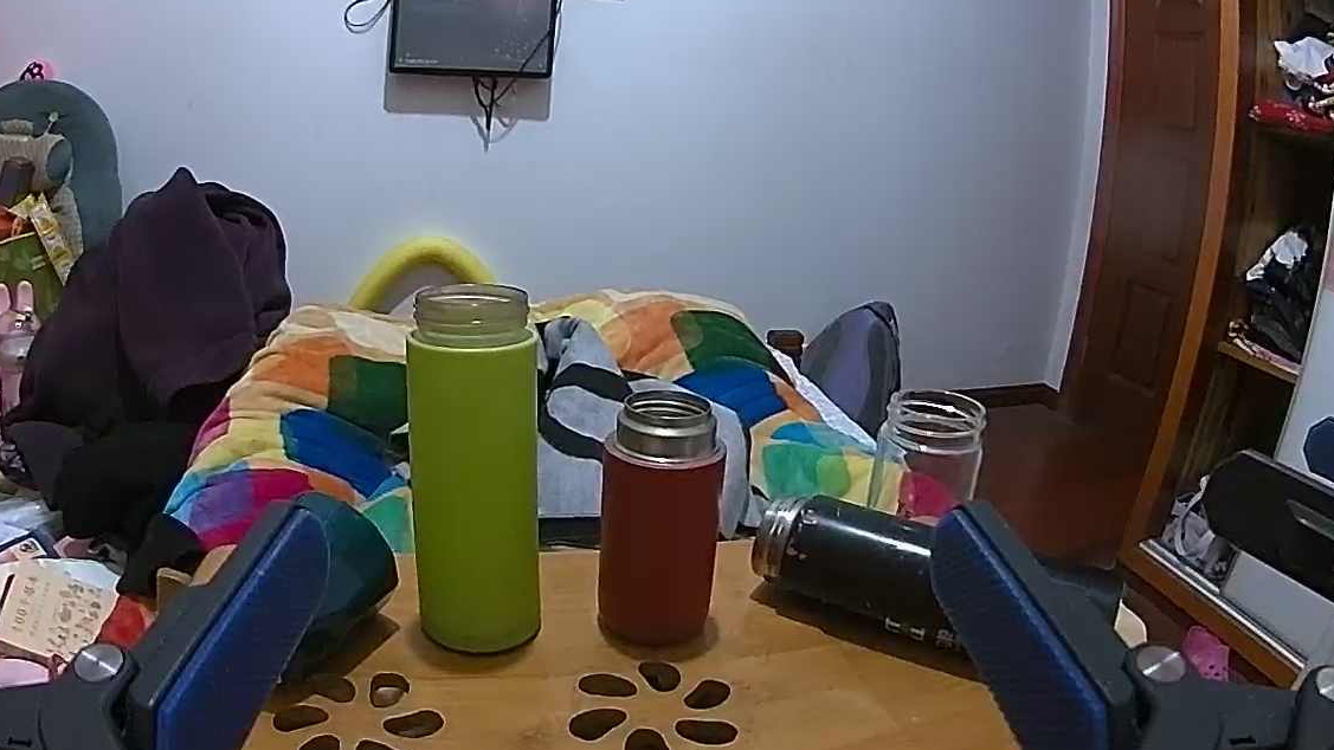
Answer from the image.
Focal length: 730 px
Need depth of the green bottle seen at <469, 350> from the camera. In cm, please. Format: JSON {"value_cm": 30.5}
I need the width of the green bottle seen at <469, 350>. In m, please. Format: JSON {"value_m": 0.058}
